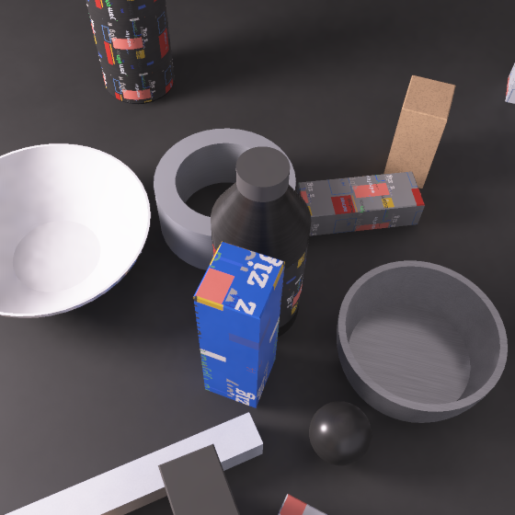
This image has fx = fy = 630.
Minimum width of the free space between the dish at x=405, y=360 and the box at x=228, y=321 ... 4.0 centimetres
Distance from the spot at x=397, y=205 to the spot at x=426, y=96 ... 8.7 centimetres
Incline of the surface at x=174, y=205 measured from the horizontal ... 0 deg
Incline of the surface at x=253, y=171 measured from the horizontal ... 0 deg
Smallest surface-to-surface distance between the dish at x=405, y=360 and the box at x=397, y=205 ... 6.0 centimetres
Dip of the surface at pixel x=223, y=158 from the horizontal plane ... 90 deg
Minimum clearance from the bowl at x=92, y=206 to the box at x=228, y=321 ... 7.6 centimetres
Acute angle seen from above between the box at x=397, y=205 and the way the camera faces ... 80 deg
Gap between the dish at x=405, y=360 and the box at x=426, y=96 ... 10.6 centimetres
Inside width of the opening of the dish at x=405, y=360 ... 10.2 centimetres
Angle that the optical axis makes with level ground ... 56 deg
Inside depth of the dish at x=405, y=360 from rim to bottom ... 4.1 centimetres
